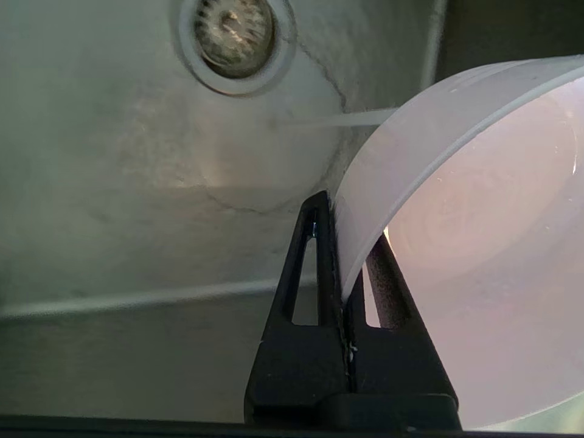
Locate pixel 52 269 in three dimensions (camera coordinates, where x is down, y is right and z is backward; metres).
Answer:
(0.047, -0.224, -0.369)

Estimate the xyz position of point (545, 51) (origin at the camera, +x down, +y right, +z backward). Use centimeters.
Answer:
(-15.7, 23.7, -37.0)

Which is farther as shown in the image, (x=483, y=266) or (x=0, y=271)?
(x=0, y=271)

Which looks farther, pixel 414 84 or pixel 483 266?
pixel 414 84

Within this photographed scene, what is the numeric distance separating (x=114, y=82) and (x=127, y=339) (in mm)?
236

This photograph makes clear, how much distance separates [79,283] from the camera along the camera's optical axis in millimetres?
383

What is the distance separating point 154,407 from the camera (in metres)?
0.31

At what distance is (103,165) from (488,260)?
1.074ft

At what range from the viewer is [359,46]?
0.45 m

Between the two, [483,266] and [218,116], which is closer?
[483,266]

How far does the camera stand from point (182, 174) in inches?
15.73

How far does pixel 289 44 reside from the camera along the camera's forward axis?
1.347ft

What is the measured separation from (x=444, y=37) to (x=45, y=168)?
0.45 m

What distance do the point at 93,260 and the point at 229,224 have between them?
5.46 inches

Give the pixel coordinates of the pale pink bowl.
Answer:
(510, 243)

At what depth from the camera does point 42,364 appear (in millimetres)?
329

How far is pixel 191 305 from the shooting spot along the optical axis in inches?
16.81

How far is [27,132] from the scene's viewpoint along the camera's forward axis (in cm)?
33.0
